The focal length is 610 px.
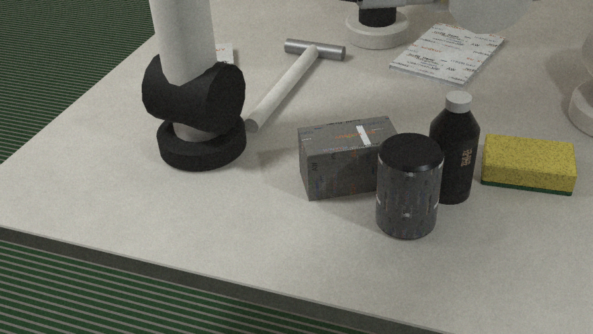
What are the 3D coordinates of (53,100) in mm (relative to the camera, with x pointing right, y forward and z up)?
(-997, 2512, 273)

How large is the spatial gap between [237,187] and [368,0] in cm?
29.9

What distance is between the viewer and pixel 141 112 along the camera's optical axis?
994 mm

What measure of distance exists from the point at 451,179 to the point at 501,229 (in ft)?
0.276

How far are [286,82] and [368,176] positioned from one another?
11.11 inches

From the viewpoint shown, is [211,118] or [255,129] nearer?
[211,118]

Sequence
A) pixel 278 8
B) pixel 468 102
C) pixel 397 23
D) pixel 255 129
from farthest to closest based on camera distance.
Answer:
1. pixel 278 8
2. pixel 397 23
3. pixel 255 129
4. pixel 468 102

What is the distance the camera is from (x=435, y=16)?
4.051 feet

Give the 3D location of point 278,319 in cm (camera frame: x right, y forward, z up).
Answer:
(-4.7, 157.0, -39.2)

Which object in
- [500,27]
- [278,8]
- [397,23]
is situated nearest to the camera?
[500,27]

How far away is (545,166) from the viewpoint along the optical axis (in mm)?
778

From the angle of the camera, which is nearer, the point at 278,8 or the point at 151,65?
the point at 151,65

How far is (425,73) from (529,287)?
0.467m

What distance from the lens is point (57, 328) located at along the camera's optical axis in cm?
158.0

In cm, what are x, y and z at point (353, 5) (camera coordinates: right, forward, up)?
(12.0, 129.8, 34.2)

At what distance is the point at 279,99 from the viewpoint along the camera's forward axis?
975 mm

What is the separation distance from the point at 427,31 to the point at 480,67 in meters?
0.151

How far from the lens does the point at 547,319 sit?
0.633 m

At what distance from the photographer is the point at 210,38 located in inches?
31.00

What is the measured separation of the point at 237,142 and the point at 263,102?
11.4cm

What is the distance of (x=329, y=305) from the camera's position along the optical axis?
662 mm

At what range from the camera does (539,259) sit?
699 mm
